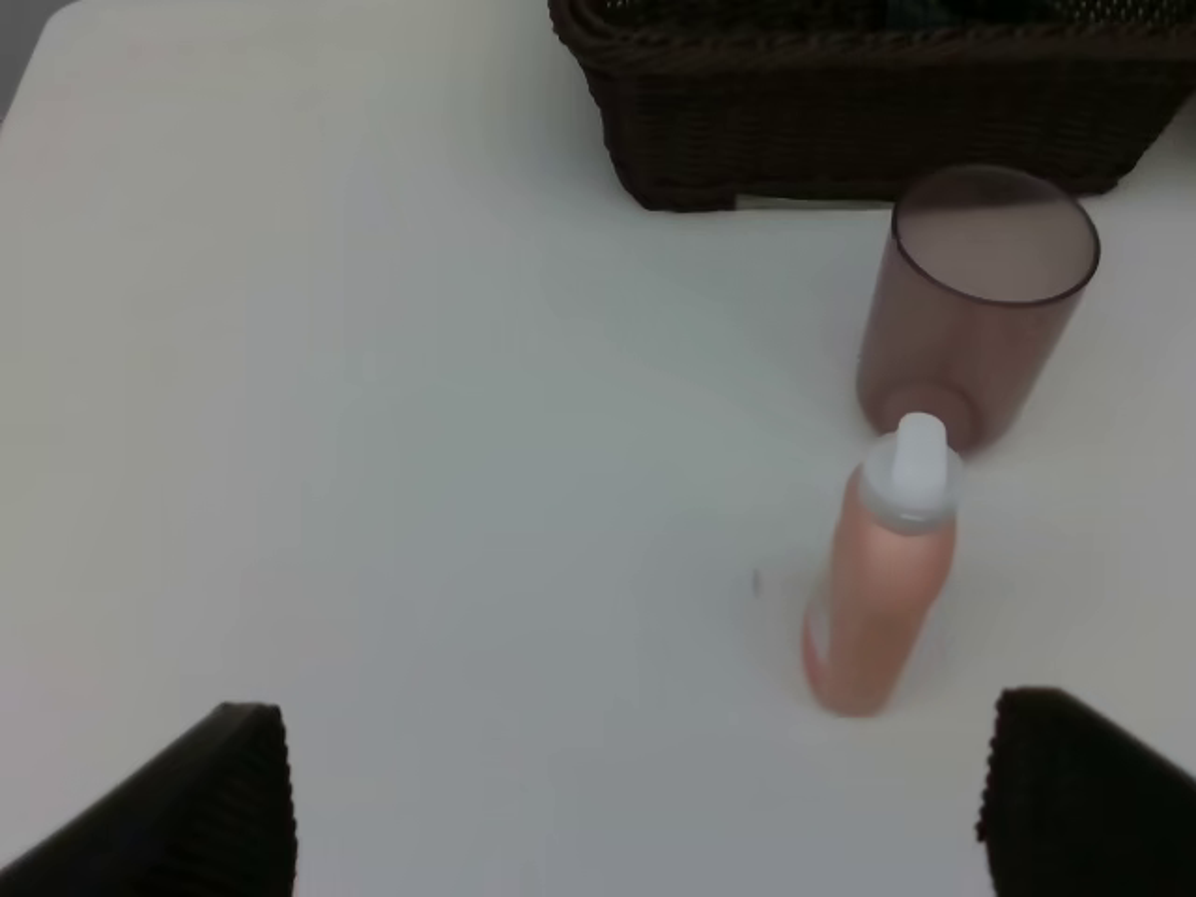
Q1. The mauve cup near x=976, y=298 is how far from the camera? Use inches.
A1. Estimated at 14.7 in.

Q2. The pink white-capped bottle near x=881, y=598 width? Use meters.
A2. It's about 0.034 m across.

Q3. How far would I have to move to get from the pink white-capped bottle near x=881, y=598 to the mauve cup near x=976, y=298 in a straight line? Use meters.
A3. approx 0.110 m

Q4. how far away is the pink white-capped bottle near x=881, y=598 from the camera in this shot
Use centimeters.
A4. 33.4 cm, roughly.

